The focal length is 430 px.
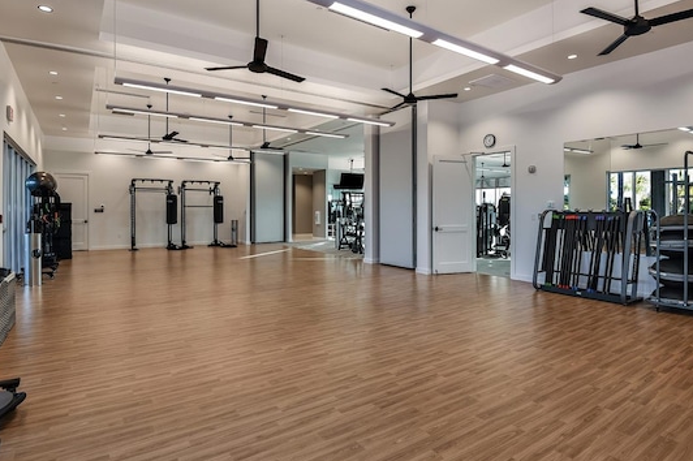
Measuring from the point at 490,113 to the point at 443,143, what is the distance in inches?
39.9

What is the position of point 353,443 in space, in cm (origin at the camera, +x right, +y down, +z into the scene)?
(4, 112, 229)

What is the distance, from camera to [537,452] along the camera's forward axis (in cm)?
221

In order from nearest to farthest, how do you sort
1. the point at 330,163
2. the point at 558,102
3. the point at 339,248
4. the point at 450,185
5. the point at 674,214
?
the point at 674,214 → the point at 558,102 → the point at 450,185 → the point at 339,248 → the point at 330,163

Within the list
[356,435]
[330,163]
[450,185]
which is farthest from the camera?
[330,163]

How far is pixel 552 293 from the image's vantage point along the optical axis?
6.38 meters

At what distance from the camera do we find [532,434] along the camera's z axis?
239 centimetres

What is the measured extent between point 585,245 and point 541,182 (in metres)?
1.26

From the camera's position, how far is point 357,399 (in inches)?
111

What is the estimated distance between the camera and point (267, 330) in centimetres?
437

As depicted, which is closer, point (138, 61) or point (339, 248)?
point (138, 61)

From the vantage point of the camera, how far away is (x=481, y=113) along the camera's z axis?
7987 mm

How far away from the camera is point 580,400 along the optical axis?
110 inches

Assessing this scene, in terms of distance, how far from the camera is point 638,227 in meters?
5.78

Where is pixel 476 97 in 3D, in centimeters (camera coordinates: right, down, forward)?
(243, -251, 790)

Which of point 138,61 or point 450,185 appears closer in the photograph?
point 138,61

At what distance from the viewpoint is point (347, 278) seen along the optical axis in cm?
765

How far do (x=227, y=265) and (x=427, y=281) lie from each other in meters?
4.50

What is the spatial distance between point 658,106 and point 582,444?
17.3 ft

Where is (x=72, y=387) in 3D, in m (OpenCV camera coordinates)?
(-1.89, 1.08, 2.97)

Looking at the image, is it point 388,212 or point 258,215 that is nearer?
point 388,212

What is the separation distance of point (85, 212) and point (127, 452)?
40.1ft

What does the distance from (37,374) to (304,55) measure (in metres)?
5.85
